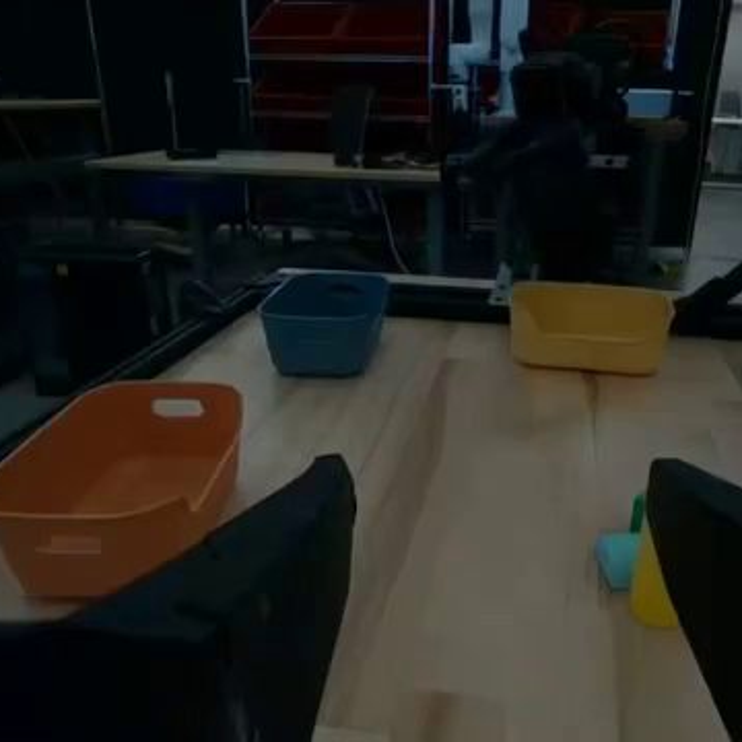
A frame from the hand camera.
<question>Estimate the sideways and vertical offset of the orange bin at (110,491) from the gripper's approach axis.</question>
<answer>left by 22.5 cm and down by 15.3 cm</answer>
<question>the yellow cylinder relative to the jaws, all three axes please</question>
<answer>right by 8.6 cm, down by 16.0 cm and forward by 17.2 cm</answer>
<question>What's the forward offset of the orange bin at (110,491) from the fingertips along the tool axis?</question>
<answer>approximately 27.0 cm</answer>
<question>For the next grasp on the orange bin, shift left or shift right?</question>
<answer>left</answer>
